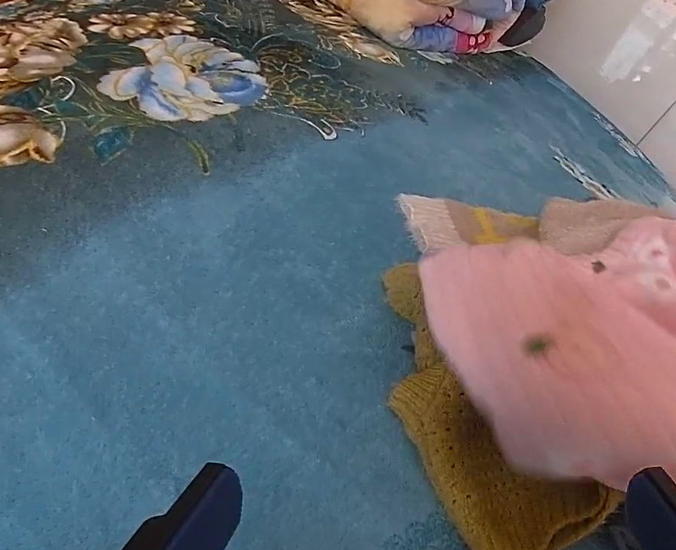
Question: Tell me the distance from the viewpoint to point (324, 320). No need to be exact.
Answer: 31 cm.

Question: Between point (279, 252) and point (384, 87), which is further from where the shot was taken?
Answer: Point (384, 87).

Question: What's nearer the camera in this picture, point (203, 454) or point (559, 153)?
Answer: Point (203, 454).

Question: Can you tell me whether point (101, 67) or the mustard knitted sweater at (491, 480) is closer to the camera?
Answer: The mustard knitted sweater at (491, 480).

Question: Camera-to-blue bedspread at (120, 327) range? No need to be exact.
Answer: 25 cm.

Question: Tell me how far into the scene point (384, 466) sits, measured from the camera. No need to be exact.
Answer: 25 cm.

Question: Point (203, 454) is how far from the blue bedspread at (120, 327)? No need to be exact.
Answer: 9 cm.

